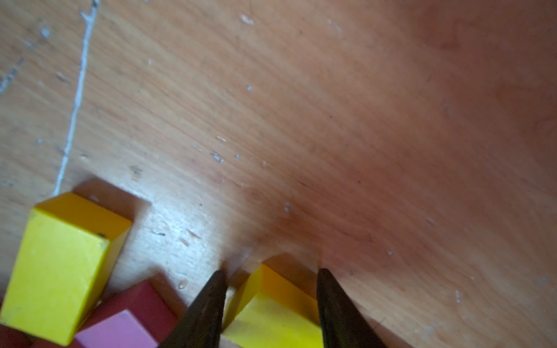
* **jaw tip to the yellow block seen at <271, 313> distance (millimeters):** 13
